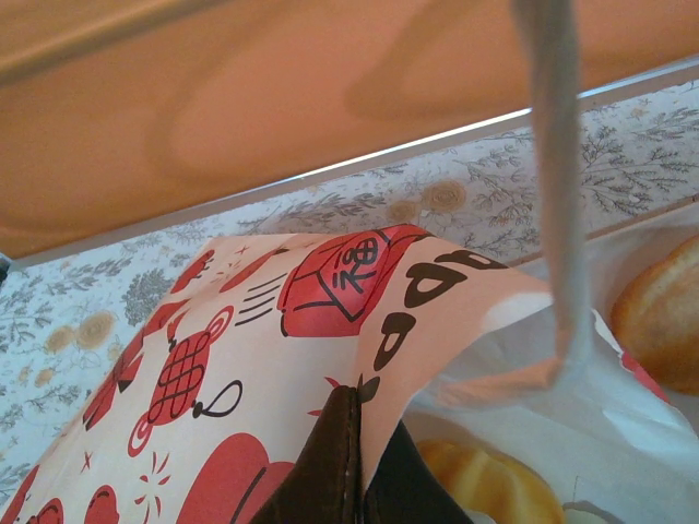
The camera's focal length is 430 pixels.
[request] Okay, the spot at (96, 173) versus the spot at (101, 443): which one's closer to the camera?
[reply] spot at (101, 443)
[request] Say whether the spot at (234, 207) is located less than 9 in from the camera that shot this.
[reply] Nope.
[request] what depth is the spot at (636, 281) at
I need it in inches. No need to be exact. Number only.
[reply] 11
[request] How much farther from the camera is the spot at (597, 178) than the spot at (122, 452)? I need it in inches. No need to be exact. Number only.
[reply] 7
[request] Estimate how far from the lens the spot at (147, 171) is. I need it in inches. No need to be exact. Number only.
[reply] 18
